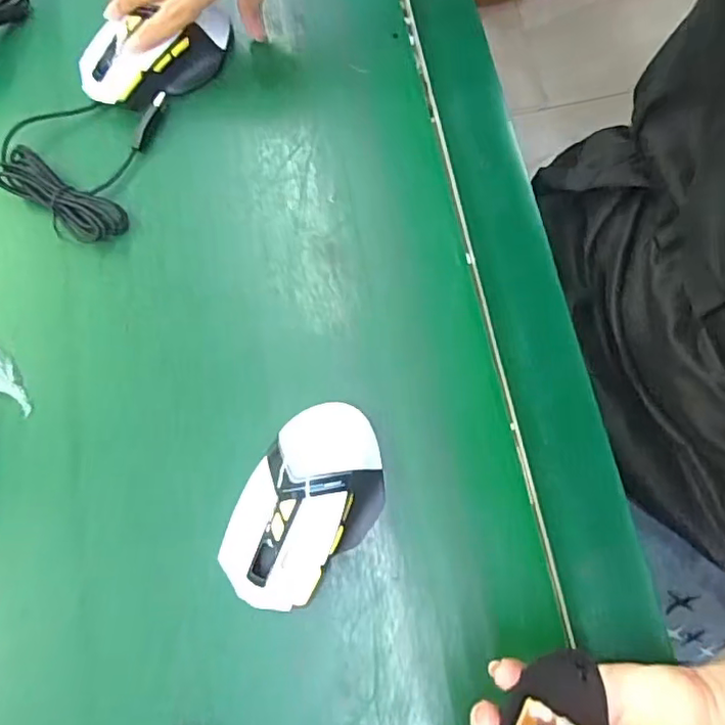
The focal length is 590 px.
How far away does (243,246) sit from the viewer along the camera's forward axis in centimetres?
40.9

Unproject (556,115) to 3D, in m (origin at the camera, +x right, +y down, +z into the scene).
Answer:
(0.421, -0.541, 1.263)

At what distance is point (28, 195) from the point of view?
0.411 m

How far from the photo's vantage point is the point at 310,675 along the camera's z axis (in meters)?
0.346

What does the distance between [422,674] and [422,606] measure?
0.034 metres

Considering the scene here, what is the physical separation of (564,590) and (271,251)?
281 mm

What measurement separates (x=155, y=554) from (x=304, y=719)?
128mm

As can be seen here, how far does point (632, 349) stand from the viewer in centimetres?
40.4

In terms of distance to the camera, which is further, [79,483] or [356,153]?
[356,153]

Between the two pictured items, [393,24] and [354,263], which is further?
[393,24]

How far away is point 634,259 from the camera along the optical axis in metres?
0.400

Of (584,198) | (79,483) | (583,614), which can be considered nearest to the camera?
(583,614)

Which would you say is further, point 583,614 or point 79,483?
point 79,483

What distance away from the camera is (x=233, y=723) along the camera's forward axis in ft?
1.124

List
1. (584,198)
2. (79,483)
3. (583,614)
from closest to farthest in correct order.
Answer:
(583,614) → (79,483) → (584,198)

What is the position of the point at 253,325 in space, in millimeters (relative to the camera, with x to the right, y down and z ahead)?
(-74, -26, 397)

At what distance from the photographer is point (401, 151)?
16.66 inches

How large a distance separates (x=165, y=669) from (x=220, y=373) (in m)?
0.177

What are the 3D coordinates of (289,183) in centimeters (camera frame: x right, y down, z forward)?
(-5.3, -13.0, 41.9)

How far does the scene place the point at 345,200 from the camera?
1.352 feet

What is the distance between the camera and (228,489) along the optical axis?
0.375 metres

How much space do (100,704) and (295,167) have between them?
0.364 metres

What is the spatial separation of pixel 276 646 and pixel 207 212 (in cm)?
28.6
